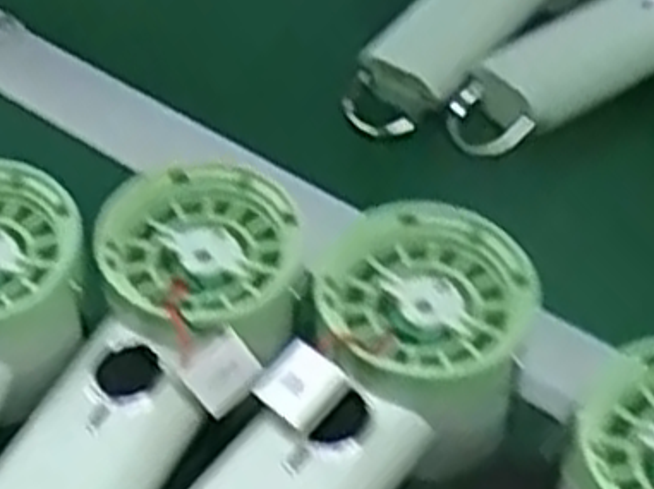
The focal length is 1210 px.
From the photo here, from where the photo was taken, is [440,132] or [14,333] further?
[440,132]

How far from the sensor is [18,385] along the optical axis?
1.171 ft

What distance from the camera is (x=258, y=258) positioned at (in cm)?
37.3

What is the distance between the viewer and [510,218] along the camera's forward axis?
1.773ft

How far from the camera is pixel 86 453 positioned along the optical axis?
33.5 centimetres

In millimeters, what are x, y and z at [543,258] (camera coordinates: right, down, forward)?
(95, 6, 546)

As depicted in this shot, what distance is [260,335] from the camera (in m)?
0.353

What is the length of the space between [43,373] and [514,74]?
0.777 ft

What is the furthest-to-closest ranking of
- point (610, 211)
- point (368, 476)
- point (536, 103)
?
point (610, 211)
point (536, 103)
point (368, 476)

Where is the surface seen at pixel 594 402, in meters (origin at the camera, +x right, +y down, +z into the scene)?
(0.071, 0.042, 0.332)

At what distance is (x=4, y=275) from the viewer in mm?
361

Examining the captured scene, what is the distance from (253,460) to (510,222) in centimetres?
23.9

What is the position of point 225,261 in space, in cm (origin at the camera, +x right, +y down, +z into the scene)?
(-3.1, 0.5, 37.3)

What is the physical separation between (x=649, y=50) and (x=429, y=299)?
221mm

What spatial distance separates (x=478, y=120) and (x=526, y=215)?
48 millimetres

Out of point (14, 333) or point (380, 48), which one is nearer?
point (14, 333)

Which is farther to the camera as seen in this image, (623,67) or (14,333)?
(623,67)

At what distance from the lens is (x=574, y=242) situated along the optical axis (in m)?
0.550

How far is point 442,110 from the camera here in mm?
515

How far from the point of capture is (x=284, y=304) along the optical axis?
1.174 feet

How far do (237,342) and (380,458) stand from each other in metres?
0.051

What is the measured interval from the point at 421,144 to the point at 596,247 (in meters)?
0.095

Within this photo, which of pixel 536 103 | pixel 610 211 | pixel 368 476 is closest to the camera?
pixel 368 476
